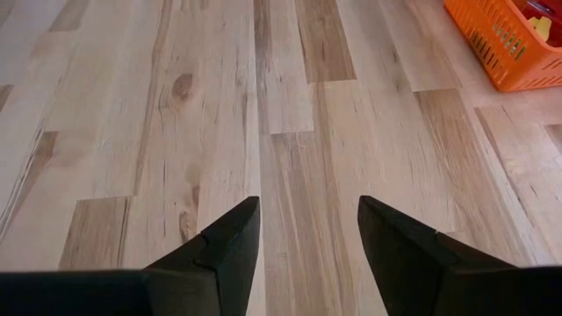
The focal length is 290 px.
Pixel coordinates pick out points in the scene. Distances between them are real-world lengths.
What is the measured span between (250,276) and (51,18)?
370 millimetres

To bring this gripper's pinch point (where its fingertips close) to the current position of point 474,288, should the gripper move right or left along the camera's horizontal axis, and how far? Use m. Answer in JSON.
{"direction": "right", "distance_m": 0.023}

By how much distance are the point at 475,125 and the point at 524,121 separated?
4.0 centimetres

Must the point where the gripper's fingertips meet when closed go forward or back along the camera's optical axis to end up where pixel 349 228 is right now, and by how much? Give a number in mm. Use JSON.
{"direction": "forward", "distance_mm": 78}

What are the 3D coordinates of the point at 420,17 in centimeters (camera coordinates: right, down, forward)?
(13.6, -14.3, 28.7)

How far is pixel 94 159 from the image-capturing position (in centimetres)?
21.7

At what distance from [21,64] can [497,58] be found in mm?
427

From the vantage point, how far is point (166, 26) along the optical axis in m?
0.290

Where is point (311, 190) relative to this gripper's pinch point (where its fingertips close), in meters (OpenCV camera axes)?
(0.007, 0.005, 0.091)

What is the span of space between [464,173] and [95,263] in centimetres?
25.8

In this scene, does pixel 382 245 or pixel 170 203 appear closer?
pixel 382 245

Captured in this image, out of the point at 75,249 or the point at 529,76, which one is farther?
the point at 529,76

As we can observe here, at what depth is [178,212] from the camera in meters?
0.195

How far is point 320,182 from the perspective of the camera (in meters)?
0.204

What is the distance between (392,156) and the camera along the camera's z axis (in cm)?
21.2

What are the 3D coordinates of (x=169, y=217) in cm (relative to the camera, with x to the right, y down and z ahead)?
(-8.0, 4.1, 19.4)

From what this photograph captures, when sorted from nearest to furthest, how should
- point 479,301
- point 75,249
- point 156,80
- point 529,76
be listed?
1. point 479,301
2. point 75,249
3. point 529,76
4. point 156,80

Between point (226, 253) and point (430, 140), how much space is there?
200mm

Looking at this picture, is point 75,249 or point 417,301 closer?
point 417,301

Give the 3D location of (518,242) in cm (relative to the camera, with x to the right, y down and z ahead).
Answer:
(14.8, 5.4, 18.0)

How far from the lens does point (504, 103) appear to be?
0.233 meters

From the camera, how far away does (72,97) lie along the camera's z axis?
247 millimetres

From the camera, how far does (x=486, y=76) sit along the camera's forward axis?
0.247m

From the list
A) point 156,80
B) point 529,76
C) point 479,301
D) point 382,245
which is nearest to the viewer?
point 479,301

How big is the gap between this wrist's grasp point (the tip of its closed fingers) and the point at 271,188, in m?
0.096

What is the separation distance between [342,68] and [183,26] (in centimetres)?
16.8

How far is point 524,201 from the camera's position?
0.193 metres
